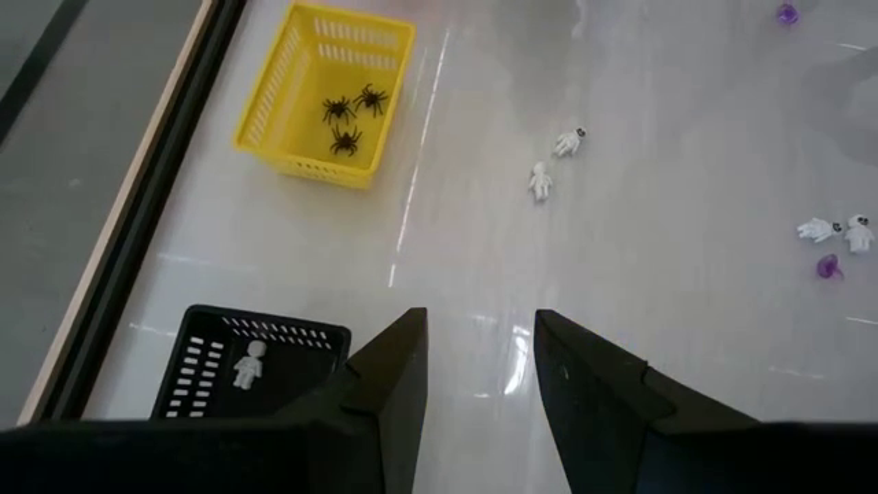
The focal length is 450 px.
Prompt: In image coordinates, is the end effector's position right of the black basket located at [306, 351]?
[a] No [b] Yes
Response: b

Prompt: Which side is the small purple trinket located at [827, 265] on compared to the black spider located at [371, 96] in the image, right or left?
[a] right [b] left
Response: a

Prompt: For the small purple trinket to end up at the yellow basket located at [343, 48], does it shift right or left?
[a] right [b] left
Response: b

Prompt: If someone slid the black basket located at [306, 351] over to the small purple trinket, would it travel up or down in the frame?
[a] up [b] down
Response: a

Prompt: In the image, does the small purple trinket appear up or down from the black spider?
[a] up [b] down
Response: b

